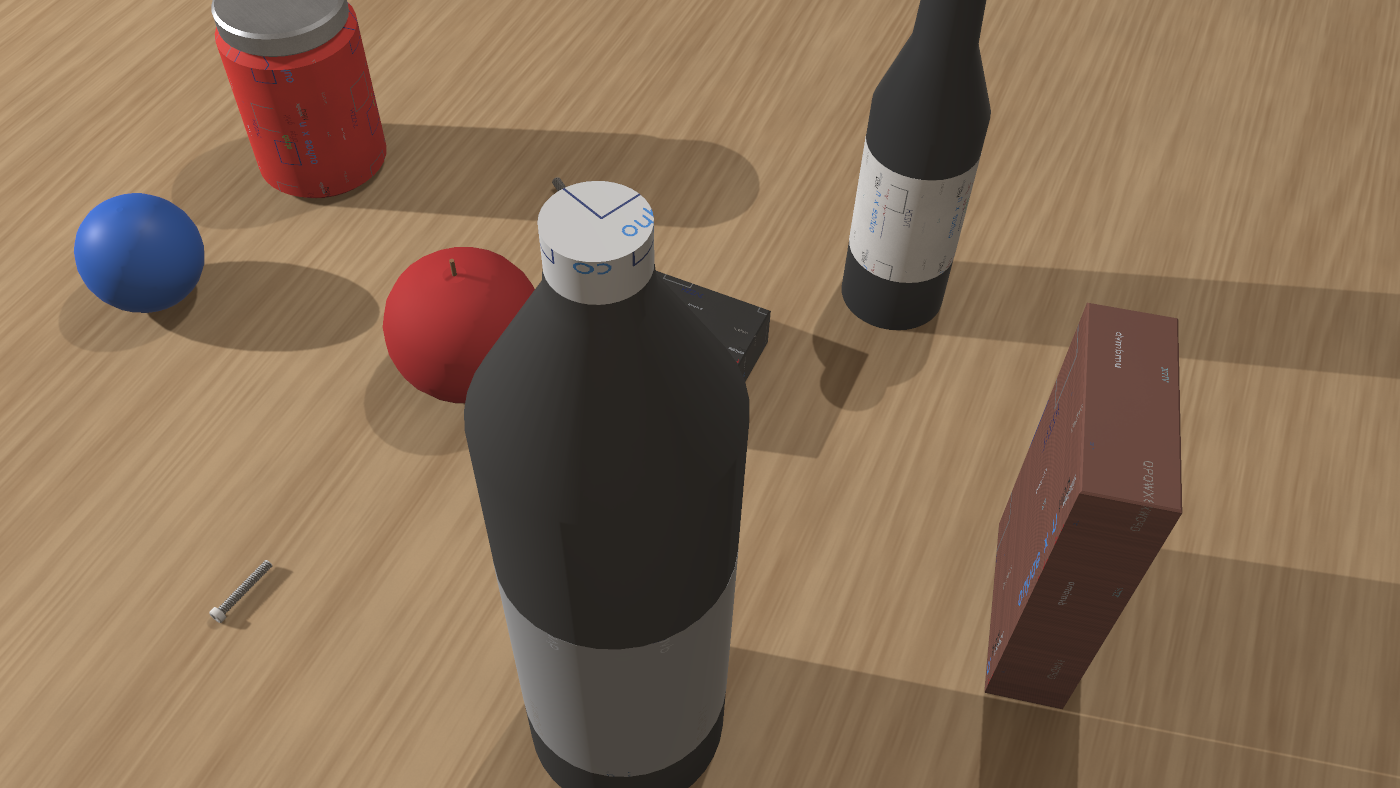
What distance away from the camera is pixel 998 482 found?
2.118 ft

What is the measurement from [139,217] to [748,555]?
374 millimetres

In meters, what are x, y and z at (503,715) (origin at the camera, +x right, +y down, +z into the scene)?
(-0.090, 0.147, 0.561)

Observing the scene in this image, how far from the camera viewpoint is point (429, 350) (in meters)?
0.617

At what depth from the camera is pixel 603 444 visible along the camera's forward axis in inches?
13.43

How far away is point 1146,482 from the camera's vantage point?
44.2 centimetres

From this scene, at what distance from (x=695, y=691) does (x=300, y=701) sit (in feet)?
0.682

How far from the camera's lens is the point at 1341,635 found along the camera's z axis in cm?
59.4

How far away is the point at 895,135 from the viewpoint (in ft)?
1.990

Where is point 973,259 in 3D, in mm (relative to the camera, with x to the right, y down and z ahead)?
(166, -82, 746)

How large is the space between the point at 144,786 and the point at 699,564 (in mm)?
307

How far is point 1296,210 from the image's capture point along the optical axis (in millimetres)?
779

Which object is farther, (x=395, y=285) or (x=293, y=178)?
(x=293, y=178)

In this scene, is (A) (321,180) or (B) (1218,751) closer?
(B) (1218,751)

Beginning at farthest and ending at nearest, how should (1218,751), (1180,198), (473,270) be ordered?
(1180,198), (473,270), (1218,751)

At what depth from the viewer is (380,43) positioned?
0.866 meters

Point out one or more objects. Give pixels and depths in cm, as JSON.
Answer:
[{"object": "box", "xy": [1087, 504], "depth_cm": 44.3}, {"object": "ball", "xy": [139, 253], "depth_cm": 65.9}]

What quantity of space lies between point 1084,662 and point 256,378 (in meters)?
0.454
